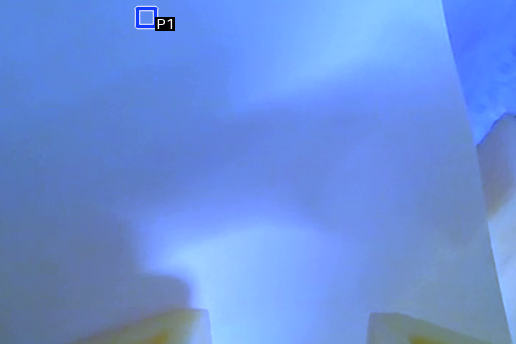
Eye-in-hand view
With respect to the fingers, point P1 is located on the left.
